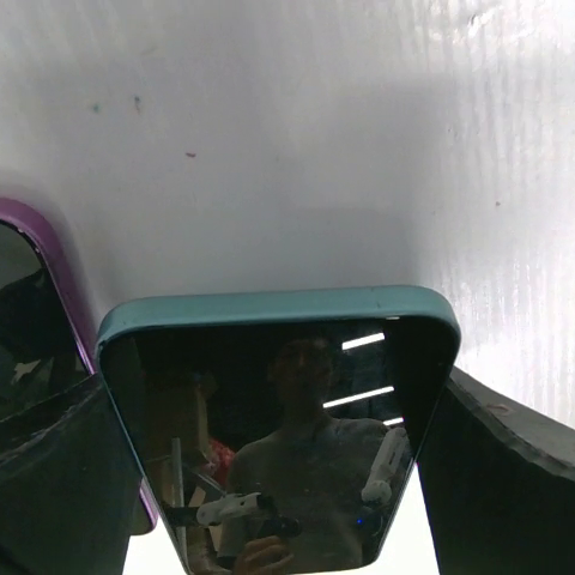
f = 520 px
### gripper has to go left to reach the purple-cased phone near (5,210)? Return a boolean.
true

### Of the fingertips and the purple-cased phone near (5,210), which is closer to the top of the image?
the purple-cased phone near (5,210)

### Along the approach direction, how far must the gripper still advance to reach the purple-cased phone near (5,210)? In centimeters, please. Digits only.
1.2

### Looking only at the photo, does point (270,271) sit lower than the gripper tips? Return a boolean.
false

